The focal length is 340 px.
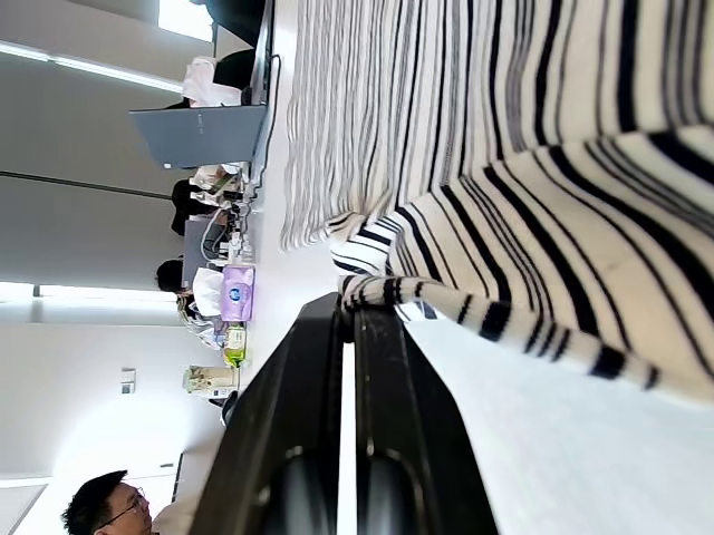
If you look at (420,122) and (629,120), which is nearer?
(629,120)

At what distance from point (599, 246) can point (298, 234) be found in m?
0.290

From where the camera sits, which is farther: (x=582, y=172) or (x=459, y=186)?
(x=459, y=186)

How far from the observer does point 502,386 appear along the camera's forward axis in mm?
110

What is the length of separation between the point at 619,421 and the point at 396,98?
16.5 cm

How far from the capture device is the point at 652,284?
0.233 feet

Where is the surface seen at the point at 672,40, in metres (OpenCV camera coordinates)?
(0.063, -0.050, 0.066)

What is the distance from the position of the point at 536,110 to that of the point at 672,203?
1.78 inches

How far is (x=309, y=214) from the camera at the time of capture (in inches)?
12.33

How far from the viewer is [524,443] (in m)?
0.103

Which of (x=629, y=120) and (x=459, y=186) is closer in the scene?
(x=629, y=120)

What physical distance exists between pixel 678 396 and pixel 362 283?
0.076 metres

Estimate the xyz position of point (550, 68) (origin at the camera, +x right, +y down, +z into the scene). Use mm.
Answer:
(52, -60, 92)

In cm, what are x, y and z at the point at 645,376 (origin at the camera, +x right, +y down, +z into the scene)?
(5.9, 1.9, 7.0)

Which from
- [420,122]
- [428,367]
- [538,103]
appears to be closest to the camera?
[428,367]

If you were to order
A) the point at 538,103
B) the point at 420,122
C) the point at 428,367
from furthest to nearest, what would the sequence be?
the point at 420,122, the point at 538,103, the point at 428,367

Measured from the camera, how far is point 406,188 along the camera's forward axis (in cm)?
14.5

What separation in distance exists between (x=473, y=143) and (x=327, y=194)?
0.162m

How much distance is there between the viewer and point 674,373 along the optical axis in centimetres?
6.7

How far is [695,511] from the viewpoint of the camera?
0.216 ft

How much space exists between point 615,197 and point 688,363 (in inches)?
1.50

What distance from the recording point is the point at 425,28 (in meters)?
0.156

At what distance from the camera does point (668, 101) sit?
6.7 cm
